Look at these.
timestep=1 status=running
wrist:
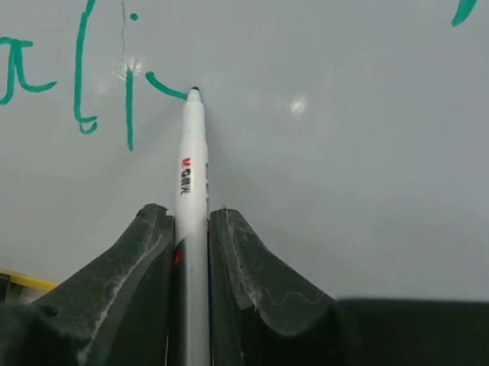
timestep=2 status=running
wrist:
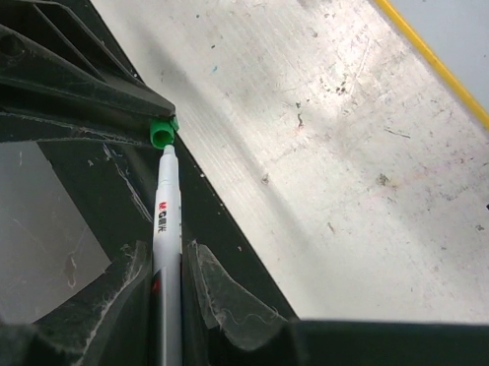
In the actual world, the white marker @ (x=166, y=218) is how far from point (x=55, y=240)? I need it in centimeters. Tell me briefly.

About 29.3 centimeters, straight-line.

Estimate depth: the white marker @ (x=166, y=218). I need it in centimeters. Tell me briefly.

Close to 15.3 centimeters.

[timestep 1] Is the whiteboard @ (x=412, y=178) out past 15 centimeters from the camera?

Yes

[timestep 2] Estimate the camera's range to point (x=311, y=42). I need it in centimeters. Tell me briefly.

Maybe 24.7 centimeters.

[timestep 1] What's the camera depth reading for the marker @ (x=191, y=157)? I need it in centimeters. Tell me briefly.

That's 16.2 centimeters.

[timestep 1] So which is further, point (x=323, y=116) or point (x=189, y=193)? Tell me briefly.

Farther: point (x=323, y=116)

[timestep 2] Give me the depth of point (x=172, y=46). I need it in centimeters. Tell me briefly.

28.4 centimeters.

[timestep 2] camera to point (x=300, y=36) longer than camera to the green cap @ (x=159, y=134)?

Yes

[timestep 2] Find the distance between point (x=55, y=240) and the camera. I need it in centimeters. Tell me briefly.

39.6 centimeters, roughly.

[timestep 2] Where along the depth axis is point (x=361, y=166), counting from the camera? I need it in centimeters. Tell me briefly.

25.4 centimeters, roughly.

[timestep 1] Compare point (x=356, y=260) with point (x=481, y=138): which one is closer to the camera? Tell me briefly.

It's point (x=481, y=138).

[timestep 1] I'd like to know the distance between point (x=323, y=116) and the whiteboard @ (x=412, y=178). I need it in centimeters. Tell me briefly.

roughly 4.4 centimeters

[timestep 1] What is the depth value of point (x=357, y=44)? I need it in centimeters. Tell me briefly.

The camera is 18.0 centimeters from point (x=357, y=44).

